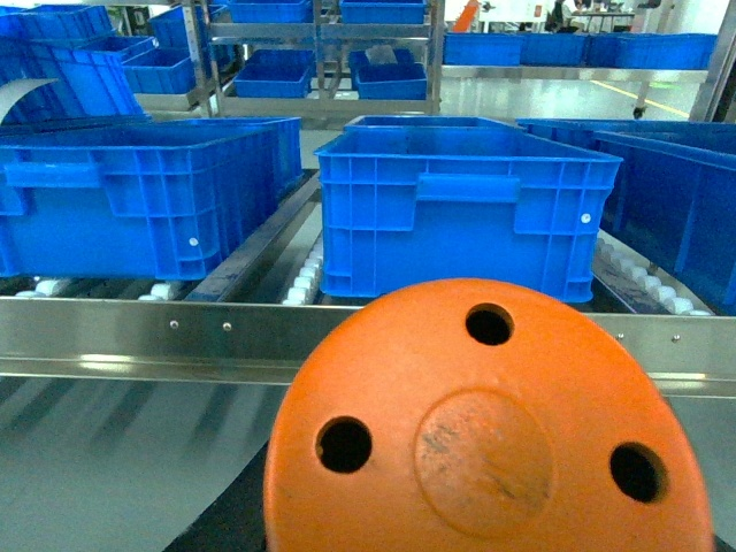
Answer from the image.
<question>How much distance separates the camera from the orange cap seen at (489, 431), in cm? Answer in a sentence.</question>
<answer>The depth of the orange cap seen at (489, 431) is 6.7 cm.</answer>
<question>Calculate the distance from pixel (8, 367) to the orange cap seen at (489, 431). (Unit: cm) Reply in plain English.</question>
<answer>Straight-line distance, pixel (8, 367) to the orange cap seen at (489, 431): 63.2 cm.</answer>
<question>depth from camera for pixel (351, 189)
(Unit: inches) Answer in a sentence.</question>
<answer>The estimated depth of pixel (351, 189) from the camera is 19.0 in.</answer>
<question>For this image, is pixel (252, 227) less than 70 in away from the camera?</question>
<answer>yep</answer>
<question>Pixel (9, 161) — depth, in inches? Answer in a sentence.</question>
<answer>In camera coordinates, pixel (9, 161) has a depth of 20.4 in.</answer>
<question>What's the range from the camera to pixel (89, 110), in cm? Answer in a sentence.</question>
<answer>The range from the camera to pixel (89, 110) is 108.0 cm.</answer>
